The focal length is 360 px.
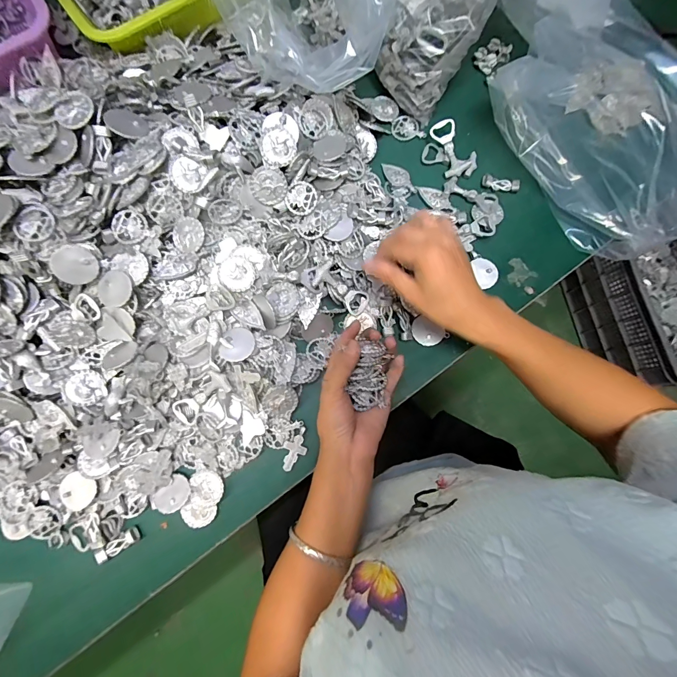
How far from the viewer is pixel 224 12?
14.33 inches

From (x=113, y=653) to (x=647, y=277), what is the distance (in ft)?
5.899

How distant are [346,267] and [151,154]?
22.0cm

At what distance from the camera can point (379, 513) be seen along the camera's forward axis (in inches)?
13.95

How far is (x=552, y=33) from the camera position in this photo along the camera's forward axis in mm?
470

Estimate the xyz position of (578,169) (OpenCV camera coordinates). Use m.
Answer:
(0.294, -0.206, 0.442)

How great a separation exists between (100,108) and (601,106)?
1.934 feet

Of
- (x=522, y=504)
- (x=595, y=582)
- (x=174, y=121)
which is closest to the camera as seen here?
(x=595, y=582)

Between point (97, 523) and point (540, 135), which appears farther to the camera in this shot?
point (540, 135)

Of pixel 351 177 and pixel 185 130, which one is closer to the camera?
pixel 185 130

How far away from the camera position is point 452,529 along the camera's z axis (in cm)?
23.1

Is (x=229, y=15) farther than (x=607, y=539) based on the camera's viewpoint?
Yes

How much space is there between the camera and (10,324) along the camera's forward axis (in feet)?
1.158

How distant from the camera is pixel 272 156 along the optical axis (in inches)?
14.48

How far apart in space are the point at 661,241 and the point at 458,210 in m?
0.213

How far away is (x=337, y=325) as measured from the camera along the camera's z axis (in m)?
0.416

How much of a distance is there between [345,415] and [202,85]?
39.6cm

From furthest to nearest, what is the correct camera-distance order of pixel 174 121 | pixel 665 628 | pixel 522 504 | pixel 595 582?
pixel 174 121 → pixel 522 504 → pixel 595 582 → pixel 665 628

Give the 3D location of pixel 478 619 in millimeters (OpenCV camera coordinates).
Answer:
(73, 147, 189)

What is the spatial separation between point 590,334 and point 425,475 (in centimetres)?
107.9

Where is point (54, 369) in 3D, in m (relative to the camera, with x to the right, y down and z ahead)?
(-0.285, 0.031, 0.363)

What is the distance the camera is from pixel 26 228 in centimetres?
33.4

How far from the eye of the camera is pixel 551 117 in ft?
1.441
